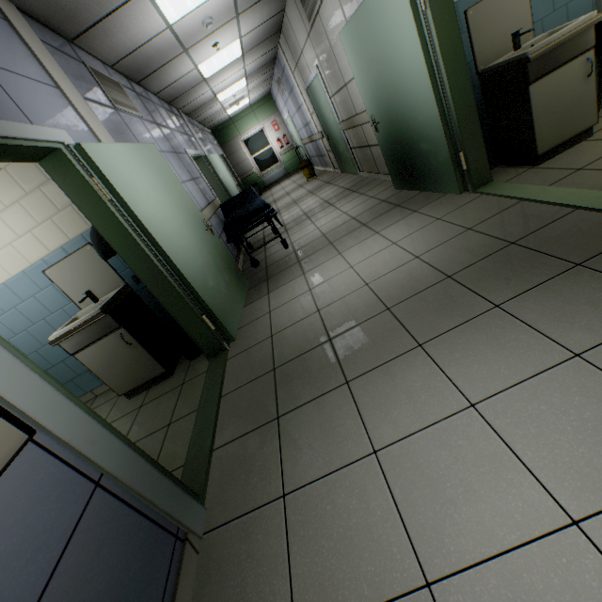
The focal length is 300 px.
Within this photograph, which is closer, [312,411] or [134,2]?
[312,411]

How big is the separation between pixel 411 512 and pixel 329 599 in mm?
422

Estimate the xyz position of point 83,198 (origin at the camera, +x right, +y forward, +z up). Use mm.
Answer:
(-1649, 2279, 780)

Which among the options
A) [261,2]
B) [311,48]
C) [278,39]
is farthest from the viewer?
[278,39]

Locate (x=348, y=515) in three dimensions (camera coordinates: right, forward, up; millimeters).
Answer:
(200, 1270, -907)

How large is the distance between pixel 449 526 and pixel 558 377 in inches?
30.8

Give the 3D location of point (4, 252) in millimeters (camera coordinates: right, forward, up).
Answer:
(-2929, 2971, 478)

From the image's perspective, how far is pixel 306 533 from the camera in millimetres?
1295

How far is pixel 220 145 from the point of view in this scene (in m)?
13.4

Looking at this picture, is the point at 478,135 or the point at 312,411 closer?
the point at 312,411

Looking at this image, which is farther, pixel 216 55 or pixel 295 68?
pixel 295 68

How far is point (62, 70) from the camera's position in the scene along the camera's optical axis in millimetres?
2795

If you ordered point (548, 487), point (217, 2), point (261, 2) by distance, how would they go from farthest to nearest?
point (261, 2), point (217, 2), point (548, 487)

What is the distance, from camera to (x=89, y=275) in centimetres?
315

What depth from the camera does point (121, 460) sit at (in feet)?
4.34

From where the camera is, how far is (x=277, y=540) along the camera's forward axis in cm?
133

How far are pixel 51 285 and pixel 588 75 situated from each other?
546 cm

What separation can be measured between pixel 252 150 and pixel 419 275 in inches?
536

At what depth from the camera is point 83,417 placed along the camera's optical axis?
126 centimetres

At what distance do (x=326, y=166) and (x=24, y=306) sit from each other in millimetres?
8589

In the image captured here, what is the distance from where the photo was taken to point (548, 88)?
8.63 ft

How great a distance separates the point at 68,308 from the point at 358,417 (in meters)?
3.35

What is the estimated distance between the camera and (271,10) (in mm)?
5402
